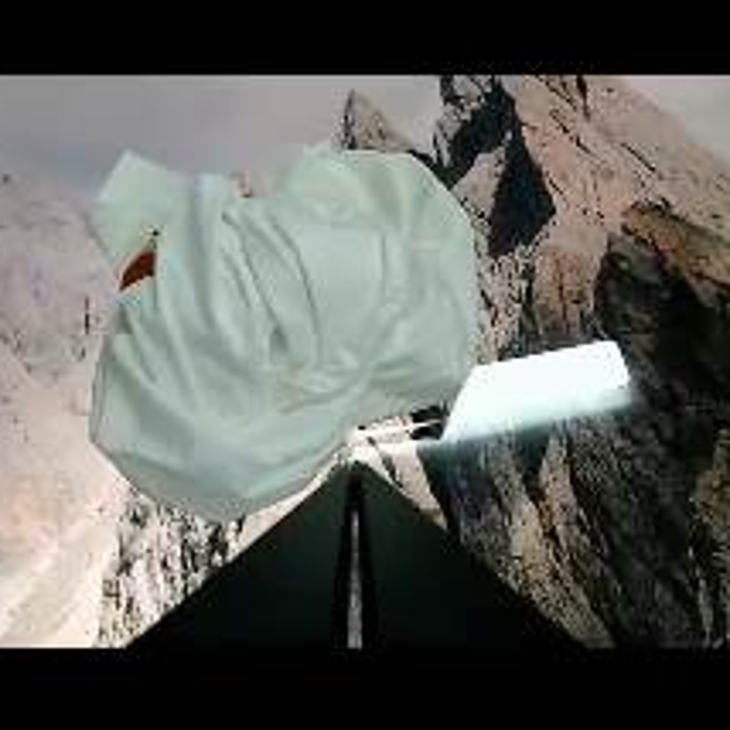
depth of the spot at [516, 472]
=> ~62.9 centimeters
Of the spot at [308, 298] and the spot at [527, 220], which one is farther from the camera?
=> The spot at [527, 220]
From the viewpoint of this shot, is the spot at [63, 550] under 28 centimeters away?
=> No
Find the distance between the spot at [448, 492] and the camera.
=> ~62.1 centimeters
